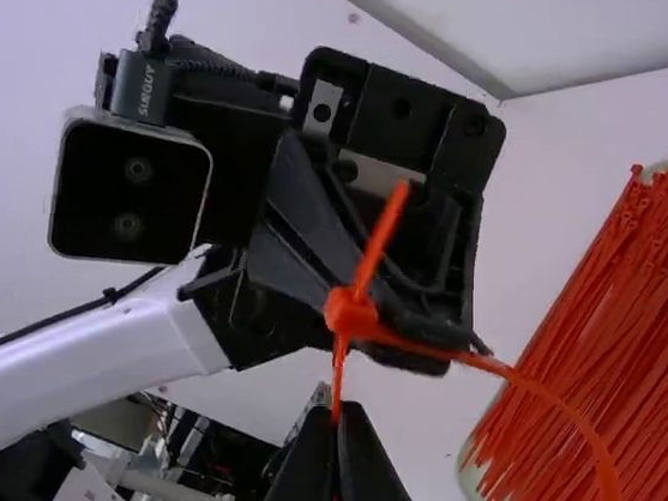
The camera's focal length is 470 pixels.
Who is nearer to the camera, the point at (x=60, y=453) or the point at (x=242, y=303)?
(a) the point at (x=242, y=303) (b) the point at (x=60, y=453)
(a) the point at (x=242, y=303)

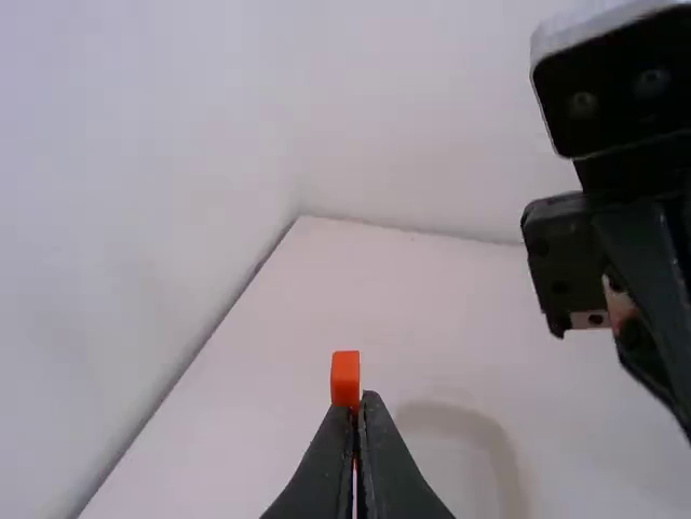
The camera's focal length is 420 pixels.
Who is nearer to the camera, the point at (x=228, y=410) or the point at (x=351, y=277)?
(a) the point at (x=351, y=277) (b) the point at (x=228, y=410)
(b) the point at (x=228, y=410)

